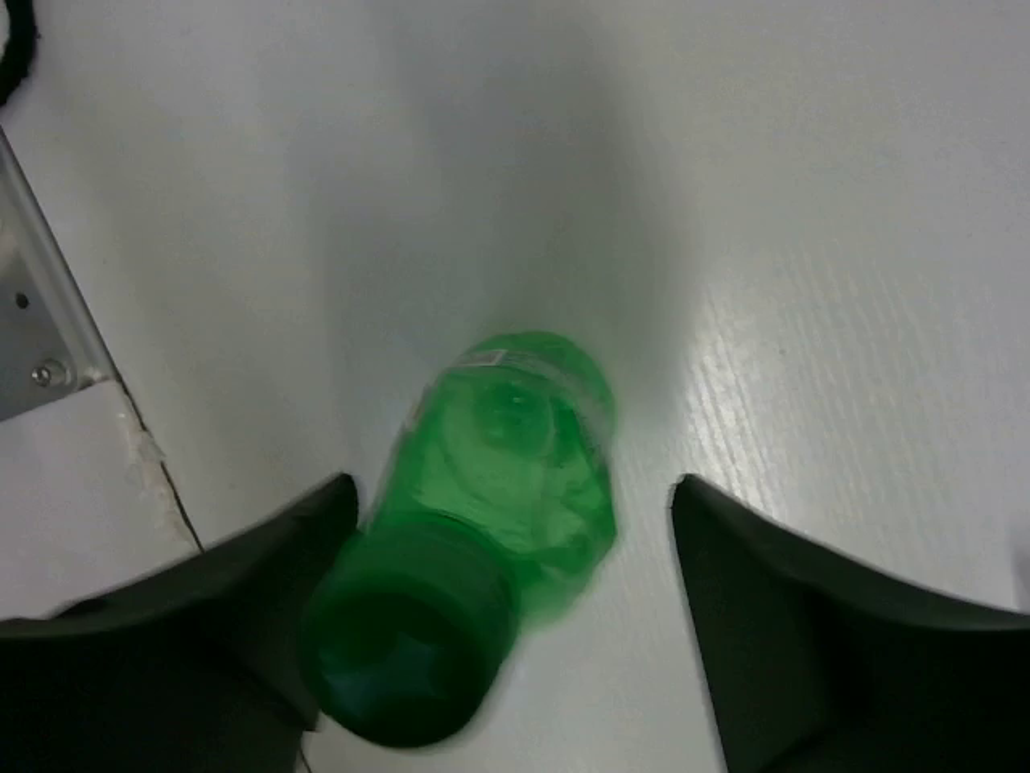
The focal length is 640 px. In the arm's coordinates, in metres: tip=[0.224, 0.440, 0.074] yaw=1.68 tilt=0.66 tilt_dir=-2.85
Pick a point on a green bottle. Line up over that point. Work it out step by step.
Green bottle: at (491, 530)
Going straight down, the gripper lands at: (514, 486)
Offset right in the picture ≈ 0.002 m
Offset up in the picture ≈ 0.007 m, after correcting for the viewing angle (in raw pixels, the point is below the landing spot)
Picture right, in the arm's axes = (cos(yaw), sin(yaw)) = (cos(1.68), sin(1.68)) = (-0.109, 0.994)
Picture up, in the arm's axes = (-sin(yaw), cos(yaw)) = (-0.994, -0.109)
Move = offset right * picture right + offset up * picture up = 0.002 * (-0.109, 0.994) + 0.007 * (-0.994, -0.109) = (-0.007, 0.001) m
New position = tip + move = (0.224, 0.440) + (-0.007, 0.001) = (0.217, 0.441) m
Distance to move = sqrt((-0.007)^2 + 0.001^2) = 0.007 m
Lined up to begin with (within 0.02 m)? 0.007 < 0.02, so yes
